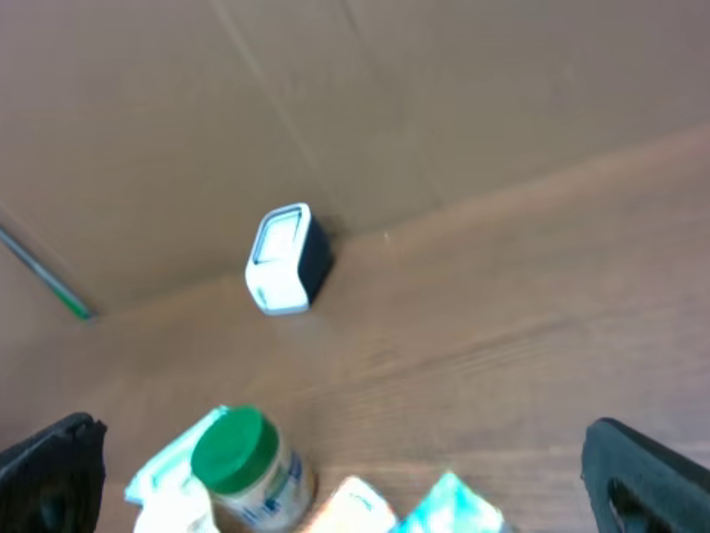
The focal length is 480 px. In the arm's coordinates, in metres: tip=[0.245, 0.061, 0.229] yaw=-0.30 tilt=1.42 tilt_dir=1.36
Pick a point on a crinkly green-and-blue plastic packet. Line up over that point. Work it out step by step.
Crinkly green-and-blue plastic packet: at (453, 511)
Spot straight below the gripper: below the picture
Error right in the picture ≈ -0.045 m
Error up in the picture ≈ 0.100 m
Picture right, in the arm's axes = (cos(yaw), sin(yaw)) = (cos(-0.30), sin(-0.30)) = (0.955, -0.296)
Picture up, in the arm's axes = (-sin(yaw), cos(yaw)) = (0.296, 0.955)
Move = error right × picture right + error up × picture up = -0.045 × (0.955, -0.296) + 0.100 × (0.296, 0.955) = (-0.013, 0.109) m
New position = tip + move = (0.245, 0.061) + (-0.013, 0.109) = (0.232, 0.170) m
Length of the move = √((-0.013)² + 0.109²) = 0.110 m
Lined up already (within 0.02 m)? 0.110 ≥ 0.02, so no
